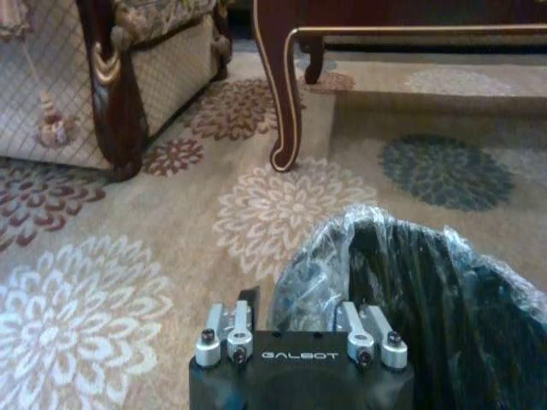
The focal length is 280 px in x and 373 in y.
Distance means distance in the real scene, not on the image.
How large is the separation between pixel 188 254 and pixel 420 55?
1.644 metres

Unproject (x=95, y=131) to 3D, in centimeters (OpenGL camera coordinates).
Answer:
(-51.1, 15.4, -77.7)

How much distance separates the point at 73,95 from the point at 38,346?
0.501 metres

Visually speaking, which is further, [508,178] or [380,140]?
[380,140]

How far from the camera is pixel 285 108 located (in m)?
0.800

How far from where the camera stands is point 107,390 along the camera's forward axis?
17.79 inches

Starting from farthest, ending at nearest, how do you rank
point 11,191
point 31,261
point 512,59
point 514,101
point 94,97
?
point 512,59, point 514,101, point 11,191, point 94,97, point 31,261

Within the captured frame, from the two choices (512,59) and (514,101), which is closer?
(514,101)

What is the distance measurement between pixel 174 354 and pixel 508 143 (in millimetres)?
1120

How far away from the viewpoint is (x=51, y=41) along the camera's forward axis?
28.19 inches

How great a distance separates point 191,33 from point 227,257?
2.759 ft

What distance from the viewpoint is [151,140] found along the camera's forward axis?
3.511ft

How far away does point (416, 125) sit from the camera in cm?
105.5

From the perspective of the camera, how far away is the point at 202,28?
48.41 inches

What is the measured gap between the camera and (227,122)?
45.43 inches

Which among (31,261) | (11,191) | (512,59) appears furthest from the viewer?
(512,59)

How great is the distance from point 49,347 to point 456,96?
4.969 feet

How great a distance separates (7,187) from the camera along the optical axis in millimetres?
887

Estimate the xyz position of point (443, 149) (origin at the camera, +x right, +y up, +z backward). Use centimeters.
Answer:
(56.1, 14.2, -93.2)

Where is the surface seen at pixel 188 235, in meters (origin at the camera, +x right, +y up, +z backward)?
(-0.226, -0.057, -0.708)

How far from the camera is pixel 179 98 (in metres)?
1.137

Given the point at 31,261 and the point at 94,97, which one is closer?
the point at 31,261

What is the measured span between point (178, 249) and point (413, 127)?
89.7 centimetres
